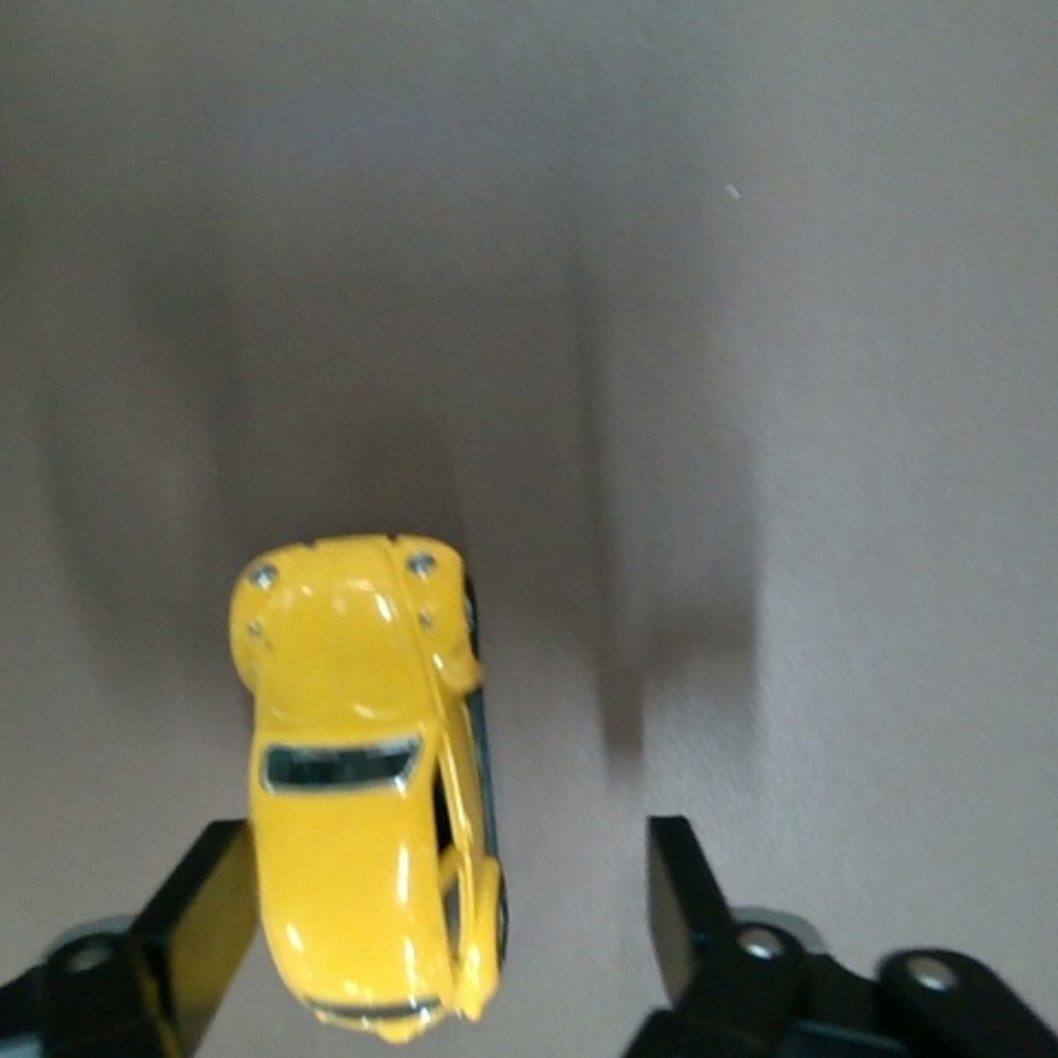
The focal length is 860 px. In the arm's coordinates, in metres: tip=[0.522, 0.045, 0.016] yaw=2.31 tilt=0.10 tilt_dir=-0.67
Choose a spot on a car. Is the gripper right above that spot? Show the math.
Car: at (369, 772)
Spot straight below the gripper: (451, 842)
Gap right in the image ≈ -0.011 m
Gap up in the image ≈ 0.022 m
Image right, in the arm's axes = (cos(yaw), sin(yaw)) = (cos(2.31), sin(2.31)) = (-0.674, 0.739)
Image up, in the arm's axes = (-sin(yaw), cos(yaw)) = (-0.739, -0.674)
Move = gap right · image right + gap up · image up = -0.011 · (-0.674, 0.739) + 0.022 · (-0.739, -0.674) = (-0.009, -0.023) m
Goal = tip + move = (0.522, 0.045) + (-0.009, -0.023) = (0.513, 0.022) m
Length of the move = √((-0.009)² + (-0.023)²) = 0.025 m
Lined up (within 0.02 m)? 0.025 ≥ 0.02, so no
